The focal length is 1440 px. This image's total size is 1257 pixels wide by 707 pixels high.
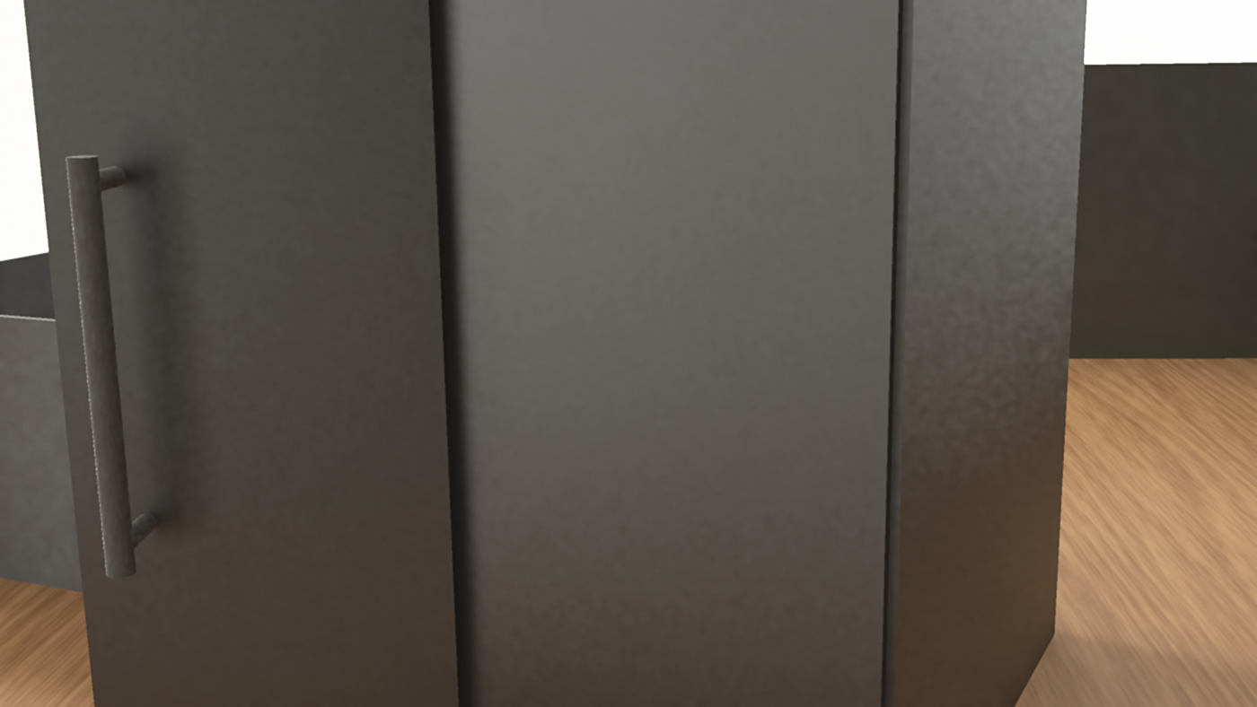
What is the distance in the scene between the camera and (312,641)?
1.937ft

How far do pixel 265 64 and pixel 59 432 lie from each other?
41.6 cm

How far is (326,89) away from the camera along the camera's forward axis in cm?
54.2

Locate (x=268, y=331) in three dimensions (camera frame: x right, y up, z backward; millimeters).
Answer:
(-140, 9, -563)

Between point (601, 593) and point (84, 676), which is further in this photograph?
point (84, 676)

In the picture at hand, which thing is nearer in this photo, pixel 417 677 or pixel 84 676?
pixel 417 677

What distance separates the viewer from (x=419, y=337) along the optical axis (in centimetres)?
56.2

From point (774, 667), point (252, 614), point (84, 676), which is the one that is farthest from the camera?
point (84, 676)

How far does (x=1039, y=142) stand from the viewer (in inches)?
25.84

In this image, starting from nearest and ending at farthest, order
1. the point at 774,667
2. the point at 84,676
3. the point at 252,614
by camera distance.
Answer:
the point at 774,667
the point at 252,614
the point at 84,676

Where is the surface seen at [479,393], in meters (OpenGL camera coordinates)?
(-0.059, -0.016, -0.568)

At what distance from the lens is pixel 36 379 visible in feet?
2.840

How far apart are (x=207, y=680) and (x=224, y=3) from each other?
0.896ft

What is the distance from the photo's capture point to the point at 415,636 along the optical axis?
1.932 feet

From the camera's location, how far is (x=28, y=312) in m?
1.121

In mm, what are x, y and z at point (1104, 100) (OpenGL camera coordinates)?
(483, 256, -1463)

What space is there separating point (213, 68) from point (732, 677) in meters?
0.301

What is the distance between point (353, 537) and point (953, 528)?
0.789 ft

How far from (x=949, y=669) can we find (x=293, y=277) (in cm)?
30.7

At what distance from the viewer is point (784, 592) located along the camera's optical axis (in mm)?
524

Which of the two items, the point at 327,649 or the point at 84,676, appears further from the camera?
the point at 84,676

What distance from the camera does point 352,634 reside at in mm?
589

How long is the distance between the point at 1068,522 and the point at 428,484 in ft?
1.855
